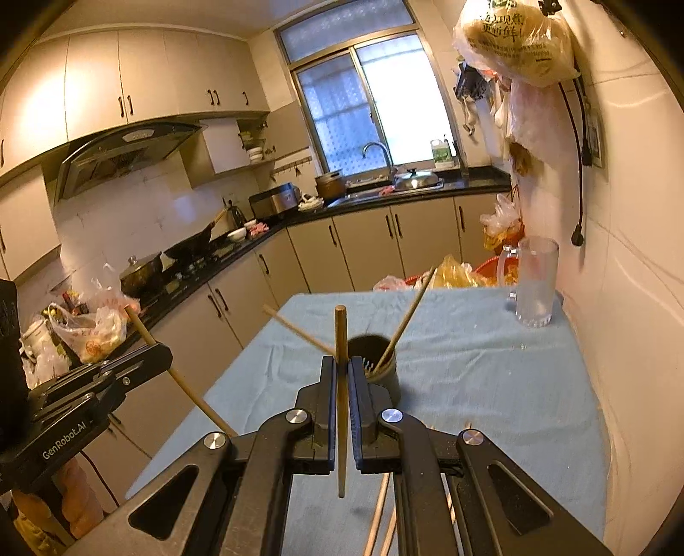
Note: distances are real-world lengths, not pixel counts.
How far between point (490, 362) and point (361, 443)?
389mm

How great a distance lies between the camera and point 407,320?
0.306 meters

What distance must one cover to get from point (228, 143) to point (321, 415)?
6.502 feet

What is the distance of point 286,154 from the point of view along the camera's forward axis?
1.981 m

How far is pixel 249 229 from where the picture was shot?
170.9cm

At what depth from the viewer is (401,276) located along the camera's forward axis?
5.345 feet

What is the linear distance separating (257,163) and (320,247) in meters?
0.960

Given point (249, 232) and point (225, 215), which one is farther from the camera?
point (225, 215)

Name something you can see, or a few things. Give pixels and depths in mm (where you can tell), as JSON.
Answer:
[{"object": "tabletop", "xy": [491, 385], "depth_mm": 329}, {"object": "cup", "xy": [380, 368], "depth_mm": 309}, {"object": "glass mug", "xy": [534, 282]}]

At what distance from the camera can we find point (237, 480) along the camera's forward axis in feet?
0.198

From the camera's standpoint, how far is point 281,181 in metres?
2.135

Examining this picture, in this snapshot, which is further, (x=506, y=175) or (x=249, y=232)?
(x=249, y=232)

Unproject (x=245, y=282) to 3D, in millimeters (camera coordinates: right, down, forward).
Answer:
(-507, -71, 1398)

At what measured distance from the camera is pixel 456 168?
5.193 feet

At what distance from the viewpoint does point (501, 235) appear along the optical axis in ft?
3.356

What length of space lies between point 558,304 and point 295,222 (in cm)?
157.4

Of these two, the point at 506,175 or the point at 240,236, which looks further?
the point at 240,236

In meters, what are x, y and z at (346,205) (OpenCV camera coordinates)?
(0.059, -0.548, 1.541)
